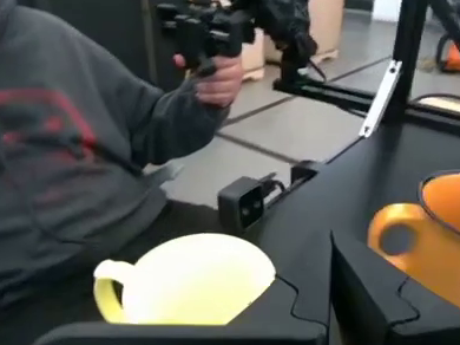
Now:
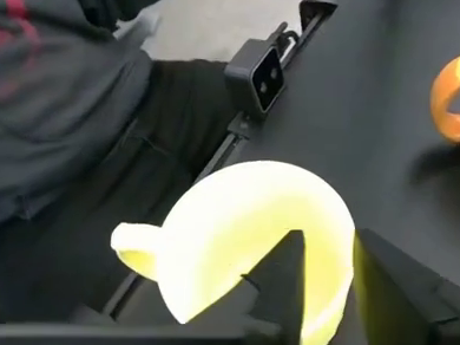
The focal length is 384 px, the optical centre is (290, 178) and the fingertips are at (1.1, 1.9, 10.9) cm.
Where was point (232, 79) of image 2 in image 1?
[222, 199]
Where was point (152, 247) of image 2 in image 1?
[125, 281]
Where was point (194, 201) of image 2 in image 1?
[169, 253]
